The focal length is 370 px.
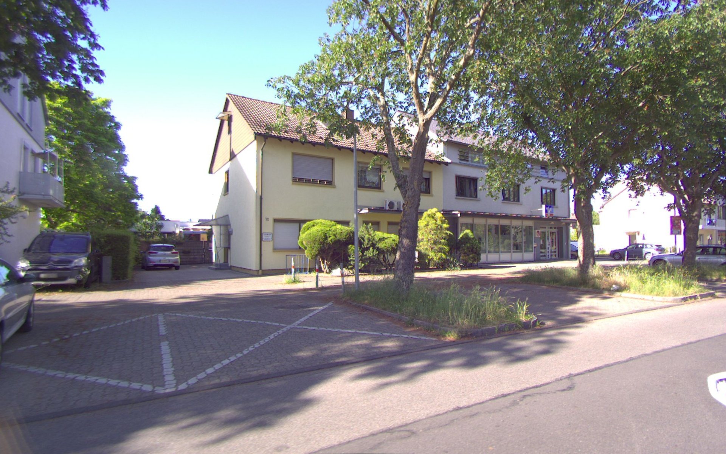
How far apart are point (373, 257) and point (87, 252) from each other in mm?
10809

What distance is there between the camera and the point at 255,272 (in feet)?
52.4

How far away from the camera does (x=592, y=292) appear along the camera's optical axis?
422 inches

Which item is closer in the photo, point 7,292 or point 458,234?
point 7,292

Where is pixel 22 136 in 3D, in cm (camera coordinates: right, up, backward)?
(-1465, 385, -1591)

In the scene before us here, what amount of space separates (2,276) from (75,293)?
199 inches

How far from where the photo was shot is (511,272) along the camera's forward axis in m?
15.6

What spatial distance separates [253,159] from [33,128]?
34.9 feet

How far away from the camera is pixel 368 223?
55.0 feet

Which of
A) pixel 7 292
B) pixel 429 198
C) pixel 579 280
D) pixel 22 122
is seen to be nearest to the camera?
pixel 7 292

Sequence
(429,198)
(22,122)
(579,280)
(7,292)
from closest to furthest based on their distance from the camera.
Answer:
1. (7,292)
2. (579,280)
3. (22,122)
4. (429,198)

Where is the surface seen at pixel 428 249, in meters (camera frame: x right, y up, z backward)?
(3.10, -0.95, -18.33)

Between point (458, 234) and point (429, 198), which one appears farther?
point (429, 198)

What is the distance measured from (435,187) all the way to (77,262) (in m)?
17.4

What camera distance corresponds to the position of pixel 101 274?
13371 millimetres

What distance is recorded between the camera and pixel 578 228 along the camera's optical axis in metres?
13.2

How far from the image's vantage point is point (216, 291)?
1053 centimetres

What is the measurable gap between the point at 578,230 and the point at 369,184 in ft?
33.6

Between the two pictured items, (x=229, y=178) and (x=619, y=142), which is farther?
(x=229, y=178)

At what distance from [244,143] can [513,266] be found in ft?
47.7

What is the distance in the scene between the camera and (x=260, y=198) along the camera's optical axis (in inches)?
652

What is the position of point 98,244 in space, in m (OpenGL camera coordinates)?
(-9.74, -0.51, -13.56)

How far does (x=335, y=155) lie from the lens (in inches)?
735
